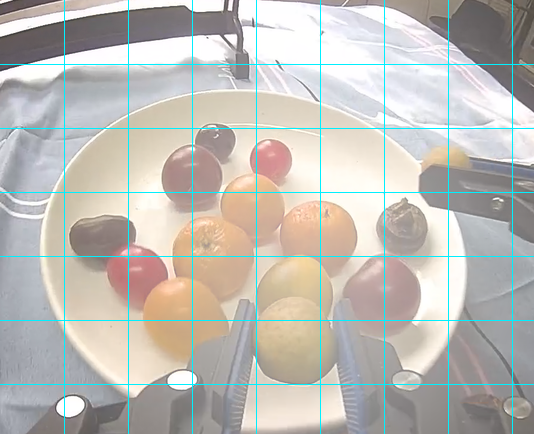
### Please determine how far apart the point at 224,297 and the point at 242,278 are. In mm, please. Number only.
13

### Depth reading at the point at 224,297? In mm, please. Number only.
186

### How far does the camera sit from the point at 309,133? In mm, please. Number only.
293

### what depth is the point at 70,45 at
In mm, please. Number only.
345

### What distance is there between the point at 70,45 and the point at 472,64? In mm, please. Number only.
620

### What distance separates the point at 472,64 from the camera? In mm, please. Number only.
536

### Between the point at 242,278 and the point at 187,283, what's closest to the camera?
point at 187,283

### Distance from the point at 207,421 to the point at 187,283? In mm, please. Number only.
97

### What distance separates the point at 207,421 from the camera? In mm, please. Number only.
68

